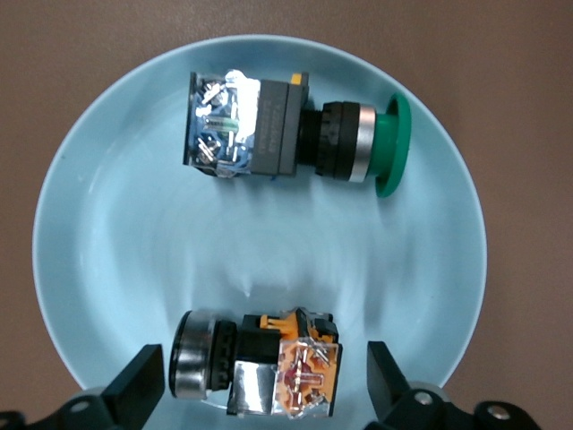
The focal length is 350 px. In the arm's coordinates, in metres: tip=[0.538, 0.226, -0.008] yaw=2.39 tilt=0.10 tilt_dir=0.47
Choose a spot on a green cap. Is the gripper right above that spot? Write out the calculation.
Green cap: pixel (392, 130)
Going straight down, the gripper lands at: (267, 350)
Error right in the image ≈ 0.050 m
Error up in the image ≈ 0.099 m
Image right, in the arm's axes = (cos(yaw), sin(yaw)) = (cos(2.39), sin(2.39)) = (-0.731, 0.683)
Image up, in the arm's axes = (-sin(yaw), cos(yaw)) = (-0.683, -0.731)
Move = error right * image right + error up * image up = 0.050 * (-0.731, 0.683) + 0.099 * (-0.683, -0.731) = (-0.104, -0.038) m
Goal = tip + move = (0.538, 0.226) + (-0.104, -0.038) = (0.434, 0.188) m
Distance to move = sqrt((-0.104)^2 + (-0.038)^2) = 0.111 m
Lined up (within 0.02 m)? 0.111 >= 0.02, so no
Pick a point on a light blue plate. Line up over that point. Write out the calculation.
Light blue plate: pixel (146, 239)
Going straight down, the gripper lands at: (267, 350)
Error right in the image ≈ -0.055 m
Error up in the image ≈ 0.054 m
Image right, in the arm's axes = (cos(yaw), sin(yaw)) = (cos(2.39), sin(2.39)) = (-0.731, 0.683)
Image up, in the arm's axes = (-sin(yaw), cos(yaw)) = (-0.683, -0.731)
Move = error right * image right + error up * image up = -0.055 * (-0.731, 0.683) + 0.054 * (-0.683, -0.731) = (0.003, -0.077) m
Goal = tip + move = (0.538, 0.226) + (0.003, -0.077) = (0.541, 0.149) m
Distance to move = sqrt(0.003^2 + (-0.077)^2) = 0.077 m
Already lined up (within 0.02 m)? 0.077 >= 0.02, so no
